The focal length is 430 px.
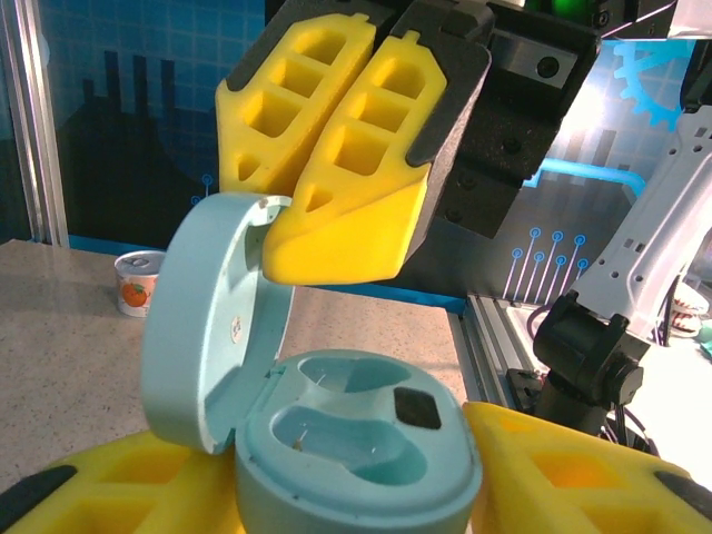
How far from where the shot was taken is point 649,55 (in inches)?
23.17

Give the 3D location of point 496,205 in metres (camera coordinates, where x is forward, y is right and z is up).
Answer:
(0.148, 0.048, 0.021)

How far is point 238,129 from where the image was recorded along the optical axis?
0.094 metres

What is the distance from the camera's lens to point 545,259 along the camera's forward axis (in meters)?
0.710

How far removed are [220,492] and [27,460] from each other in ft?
1.252

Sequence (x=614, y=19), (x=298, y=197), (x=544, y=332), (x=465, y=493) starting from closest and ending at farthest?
(x=465, y=493) < (x=298, y=197) < (x=614, y=19) < (x=544, y=332)

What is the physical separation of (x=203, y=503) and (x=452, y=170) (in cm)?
12.1

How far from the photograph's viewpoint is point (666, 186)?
0.362 meters

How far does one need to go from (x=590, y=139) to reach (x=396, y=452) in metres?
0.694

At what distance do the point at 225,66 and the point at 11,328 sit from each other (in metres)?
0.441

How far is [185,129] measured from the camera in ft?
2.207

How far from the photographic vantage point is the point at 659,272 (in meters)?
0.359

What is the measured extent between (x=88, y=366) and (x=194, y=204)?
13.47 inches

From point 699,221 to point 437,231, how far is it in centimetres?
38.2

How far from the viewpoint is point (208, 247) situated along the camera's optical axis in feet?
0.208

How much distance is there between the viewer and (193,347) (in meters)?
0.059

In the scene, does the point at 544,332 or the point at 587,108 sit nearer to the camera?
the point at 544,332

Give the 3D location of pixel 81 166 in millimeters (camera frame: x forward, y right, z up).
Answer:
(709, -454, 165)

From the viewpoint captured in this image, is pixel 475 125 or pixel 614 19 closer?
pixel 475 125

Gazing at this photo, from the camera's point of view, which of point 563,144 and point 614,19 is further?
point 563,144

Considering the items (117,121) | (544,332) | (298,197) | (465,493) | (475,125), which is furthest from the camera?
(117,121)

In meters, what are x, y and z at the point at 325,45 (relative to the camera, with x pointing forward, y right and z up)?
(0.108, -0.008, 0.055)

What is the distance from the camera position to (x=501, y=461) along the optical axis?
0.071 metres
